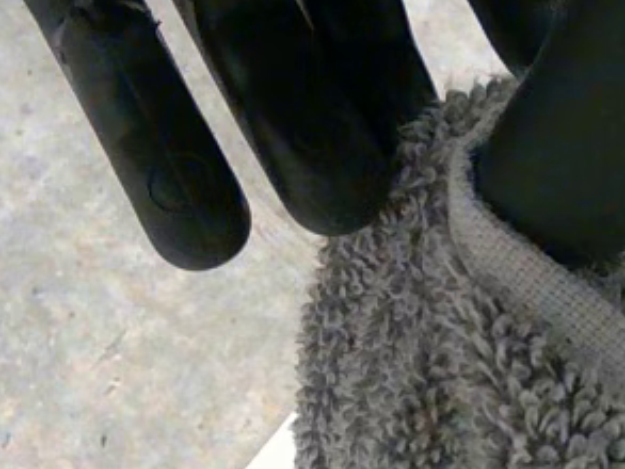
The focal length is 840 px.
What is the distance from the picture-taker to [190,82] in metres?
0.693

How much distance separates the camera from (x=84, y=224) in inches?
25.95

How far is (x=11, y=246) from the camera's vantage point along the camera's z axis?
643 mm

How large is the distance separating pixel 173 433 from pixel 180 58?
0.972 ft

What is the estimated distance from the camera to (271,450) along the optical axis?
26.15 inches

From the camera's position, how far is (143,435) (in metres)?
0.660

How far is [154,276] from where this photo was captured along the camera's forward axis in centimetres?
67.1

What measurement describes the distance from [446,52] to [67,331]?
1.330 ft

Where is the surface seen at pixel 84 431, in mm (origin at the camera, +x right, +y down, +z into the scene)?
(-166, 146, 647)

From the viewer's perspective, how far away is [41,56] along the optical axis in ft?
2.162

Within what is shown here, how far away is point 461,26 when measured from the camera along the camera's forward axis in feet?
2.541

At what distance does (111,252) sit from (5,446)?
15.7 cm

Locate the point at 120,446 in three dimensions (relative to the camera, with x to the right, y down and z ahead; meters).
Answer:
(-0.142, 0.160, 0.654)

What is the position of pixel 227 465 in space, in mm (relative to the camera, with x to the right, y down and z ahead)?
(-66, 183, 677)

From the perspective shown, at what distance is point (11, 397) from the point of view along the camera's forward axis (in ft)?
2.083

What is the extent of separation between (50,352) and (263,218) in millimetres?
190
